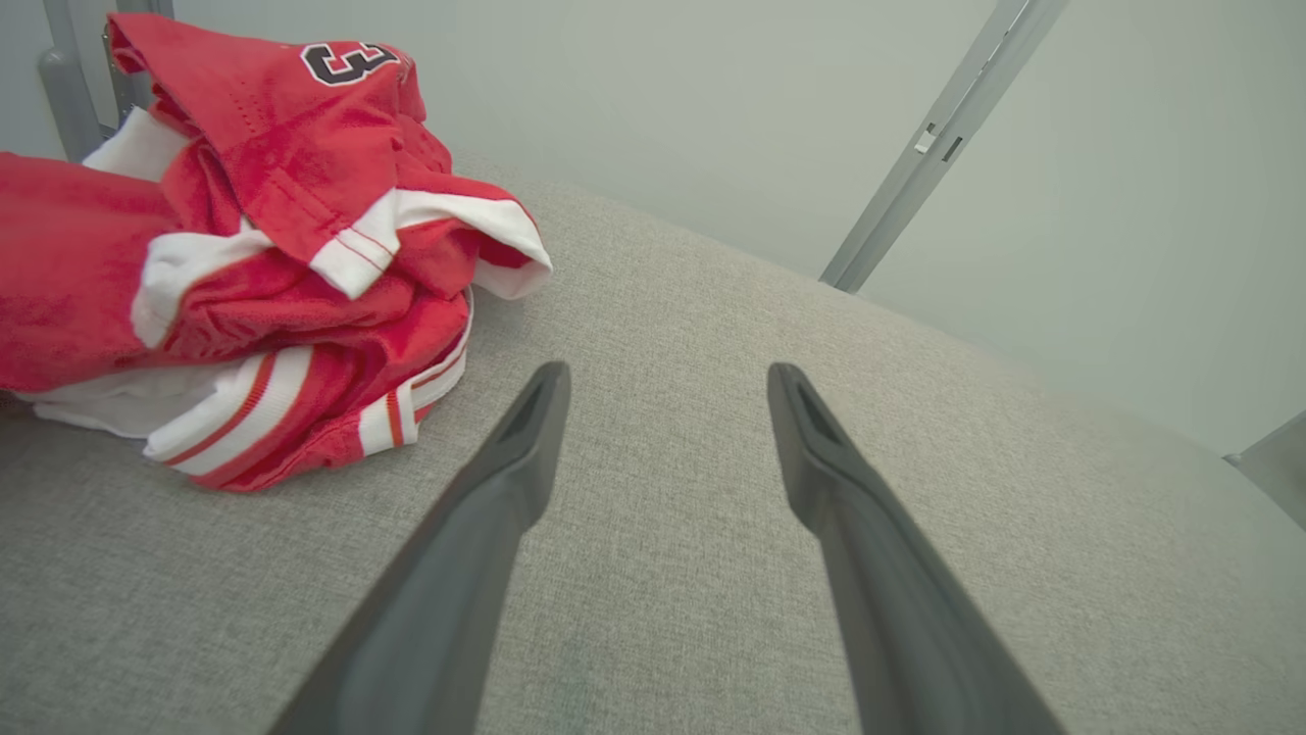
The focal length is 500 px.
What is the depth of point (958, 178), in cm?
69.9
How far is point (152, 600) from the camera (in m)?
0.135
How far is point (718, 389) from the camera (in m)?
0.279
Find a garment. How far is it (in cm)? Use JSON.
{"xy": [246, 256], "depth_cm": 13.7}
